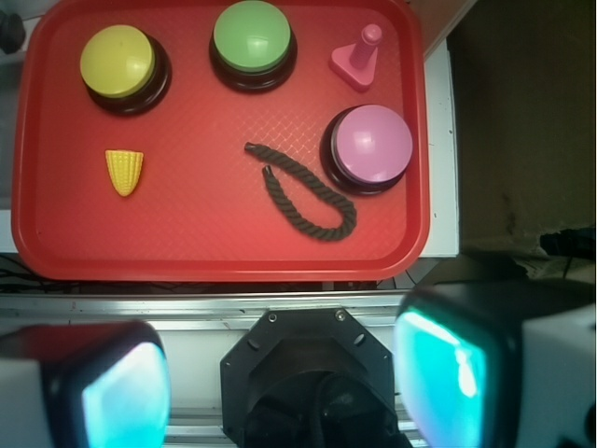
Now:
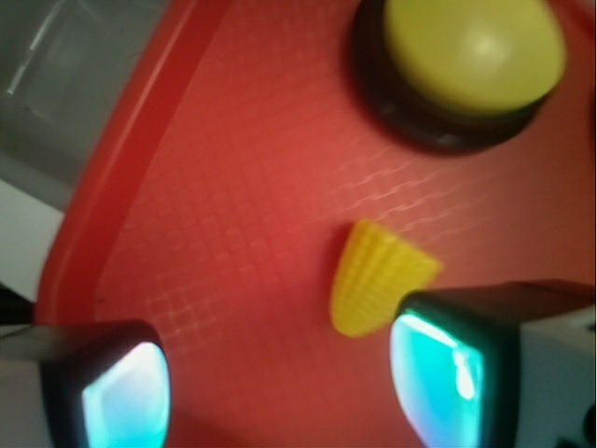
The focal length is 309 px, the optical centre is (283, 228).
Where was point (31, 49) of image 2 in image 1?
out of view
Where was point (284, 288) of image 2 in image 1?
[98, 187]
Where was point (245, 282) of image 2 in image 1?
[82, 191]
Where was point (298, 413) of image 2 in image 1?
[124, 234]
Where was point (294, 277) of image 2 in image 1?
[100, 181]
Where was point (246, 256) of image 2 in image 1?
[78, 181]
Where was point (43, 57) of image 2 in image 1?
out of view
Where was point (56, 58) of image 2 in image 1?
out of view
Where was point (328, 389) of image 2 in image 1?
[132, 219]
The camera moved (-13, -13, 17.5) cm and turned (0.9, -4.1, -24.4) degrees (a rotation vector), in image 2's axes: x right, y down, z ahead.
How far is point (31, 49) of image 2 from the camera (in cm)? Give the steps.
Same point in image 1: out of view, so can't triangulate
Estimated depth ≈ 14.4 cm
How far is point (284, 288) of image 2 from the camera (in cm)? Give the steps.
Same point in image 1: (98, 187)
Lens distortion: small
With the camera's turn undone = (98, 187) rotated by (-0.9, 4.1, 24.4) degrees = (157, 128)
Parallax in y = 128 - 288 = -160 px
Pixels from centre = 128 - 228 = -100 px
Depth = (focal length * move down - pixels from centre * move ahead) / parallax = (309 * (-13) - (-100) * 17.5) / (-160) = (-4017 - (-1750)) / (-160) = -2267 / (-160) = 14.2 cm
